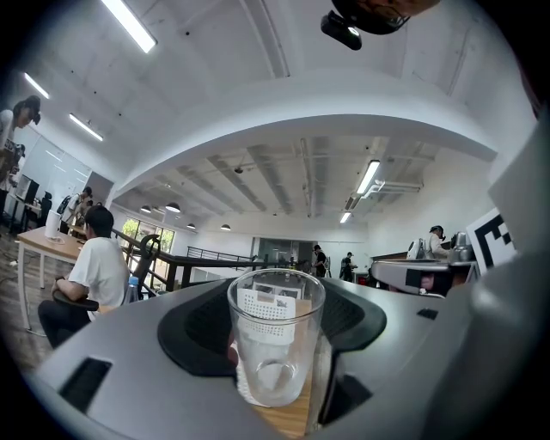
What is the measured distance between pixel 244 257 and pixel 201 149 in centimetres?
604.4

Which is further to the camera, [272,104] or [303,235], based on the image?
[303,235]

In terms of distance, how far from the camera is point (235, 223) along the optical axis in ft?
23.48

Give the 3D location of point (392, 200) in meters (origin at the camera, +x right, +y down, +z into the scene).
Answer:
(4.058, -0.531, 3.527)

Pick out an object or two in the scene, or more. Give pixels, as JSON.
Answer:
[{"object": "clear cup", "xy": [275, 344]}]

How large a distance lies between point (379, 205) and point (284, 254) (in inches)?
184.90

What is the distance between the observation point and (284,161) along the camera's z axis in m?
3.34

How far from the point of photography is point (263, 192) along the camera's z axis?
5.40m

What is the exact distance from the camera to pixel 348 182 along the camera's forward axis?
11.545 ft

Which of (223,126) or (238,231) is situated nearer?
(223,126)

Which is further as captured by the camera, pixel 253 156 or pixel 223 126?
pixel 253 156

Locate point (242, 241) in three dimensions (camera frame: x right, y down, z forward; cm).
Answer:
(-166.9, 138.4, 676.8)

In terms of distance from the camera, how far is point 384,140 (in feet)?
5.81

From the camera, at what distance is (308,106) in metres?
0.90

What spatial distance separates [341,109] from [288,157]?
7.197 ft

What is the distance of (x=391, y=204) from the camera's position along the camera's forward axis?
3637mm

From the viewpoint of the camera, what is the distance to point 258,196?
5.75 m

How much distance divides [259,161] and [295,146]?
3.648ft
